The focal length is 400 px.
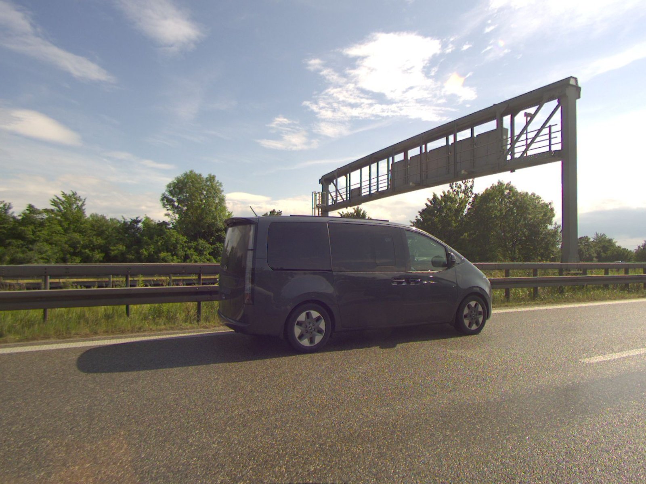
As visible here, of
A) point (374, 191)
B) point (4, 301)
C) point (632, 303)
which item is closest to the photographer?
point (4, 301)

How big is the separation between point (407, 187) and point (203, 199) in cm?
1743

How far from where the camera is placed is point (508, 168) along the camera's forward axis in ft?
60.3

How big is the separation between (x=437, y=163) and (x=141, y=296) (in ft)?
61.8

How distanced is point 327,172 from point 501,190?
25.6 m

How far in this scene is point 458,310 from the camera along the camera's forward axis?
7137 mm

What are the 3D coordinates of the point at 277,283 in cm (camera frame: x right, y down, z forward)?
(-65, 56, 554)

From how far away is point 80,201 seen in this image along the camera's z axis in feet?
133

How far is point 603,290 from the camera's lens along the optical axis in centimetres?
1398

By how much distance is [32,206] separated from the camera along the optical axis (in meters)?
29.9

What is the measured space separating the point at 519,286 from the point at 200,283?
459 inches

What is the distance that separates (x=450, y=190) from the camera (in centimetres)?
4533

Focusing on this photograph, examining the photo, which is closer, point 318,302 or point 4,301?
point 318,302

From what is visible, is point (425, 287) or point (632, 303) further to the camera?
point (632, 303)

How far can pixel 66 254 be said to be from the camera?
28.5m

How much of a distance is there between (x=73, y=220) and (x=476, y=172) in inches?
1489

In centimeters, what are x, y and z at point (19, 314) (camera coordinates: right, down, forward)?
(-549, 127, 703)

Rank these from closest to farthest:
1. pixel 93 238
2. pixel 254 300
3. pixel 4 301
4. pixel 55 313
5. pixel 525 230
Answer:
pixel 254 300 < pixel 4 301 < pixel 55 313 < pixel 93 238 < pixel 525 230

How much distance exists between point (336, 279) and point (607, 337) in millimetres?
4693

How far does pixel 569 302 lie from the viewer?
455 inches

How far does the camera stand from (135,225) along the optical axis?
31.9 m

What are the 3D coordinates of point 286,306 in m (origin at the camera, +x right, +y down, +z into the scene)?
(-0.52, 0.87, 5.58)
